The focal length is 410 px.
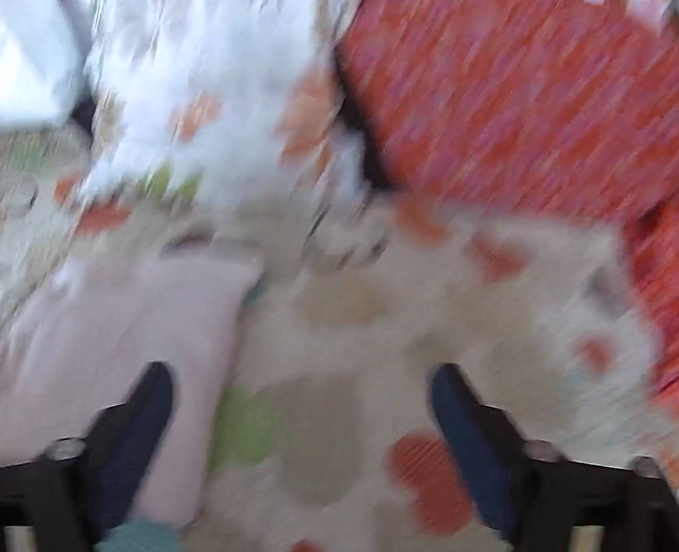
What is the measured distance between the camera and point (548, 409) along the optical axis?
0.340m

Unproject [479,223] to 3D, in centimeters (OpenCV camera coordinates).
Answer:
(20.5, -7.5, 56.3)

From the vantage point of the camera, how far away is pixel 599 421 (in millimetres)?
329

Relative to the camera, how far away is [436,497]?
27.2 cm

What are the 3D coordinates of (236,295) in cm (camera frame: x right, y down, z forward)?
(-9.8, 1.9, 37.7)

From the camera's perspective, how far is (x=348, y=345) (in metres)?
0.378

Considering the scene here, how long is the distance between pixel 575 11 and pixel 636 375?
477mm

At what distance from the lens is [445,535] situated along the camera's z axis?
24.7 centimetres

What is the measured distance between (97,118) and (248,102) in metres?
0.278

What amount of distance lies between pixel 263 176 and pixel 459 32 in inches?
13.53

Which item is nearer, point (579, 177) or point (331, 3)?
point (331, 3)

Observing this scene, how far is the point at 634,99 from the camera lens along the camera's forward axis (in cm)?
45.1

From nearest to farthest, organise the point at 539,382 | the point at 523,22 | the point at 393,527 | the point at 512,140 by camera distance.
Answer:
the point at 393,527 → the point at 539,382 → the point at 523,22 → the point at 512,140

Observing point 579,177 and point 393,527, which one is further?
point 579,177

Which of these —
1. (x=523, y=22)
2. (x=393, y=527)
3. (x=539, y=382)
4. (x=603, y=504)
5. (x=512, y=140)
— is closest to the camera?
(x=603, y=504)

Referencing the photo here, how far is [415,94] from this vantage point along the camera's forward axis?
0.539 m

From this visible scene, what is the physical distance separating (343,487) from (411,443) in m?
0.069

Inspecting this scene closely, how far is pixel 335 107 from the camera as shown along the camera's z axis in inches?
20.62

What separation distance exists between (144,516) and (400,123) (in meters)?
0.572

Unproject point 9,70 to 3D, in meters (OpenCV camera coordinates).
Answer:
(-0.605, -0.378, 0.490)

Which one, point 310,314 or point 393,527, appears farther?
point 310,314

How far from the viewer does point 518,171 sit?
0.575 metres

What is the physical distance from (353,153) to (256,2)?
0.260 meters
